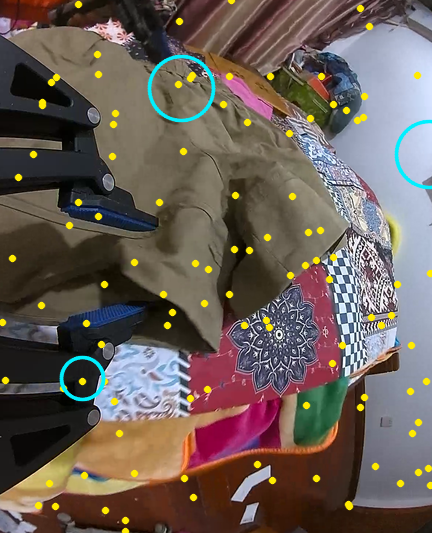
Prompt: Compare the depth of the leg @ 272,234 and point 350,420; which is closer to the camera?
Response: the leg @ 272,234

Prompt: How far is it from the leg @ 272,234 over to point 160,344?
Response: ~10.4 centimetres

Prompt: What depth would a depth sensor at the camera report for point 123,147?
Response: ~15.4 centimetres

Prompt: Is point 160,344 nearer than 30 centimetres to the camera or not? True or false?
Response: true

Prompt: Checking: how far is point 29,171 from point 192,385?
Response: ~16.5 centimetres

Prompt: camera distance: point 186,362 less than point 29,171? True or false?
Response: false

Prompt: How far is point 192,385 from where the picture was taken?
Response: ~15.4 centimetres

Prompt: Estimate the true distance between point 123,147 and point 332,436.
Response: ~40.0 centimetres

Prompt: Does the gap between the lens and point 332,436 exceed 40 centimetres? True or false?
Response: false

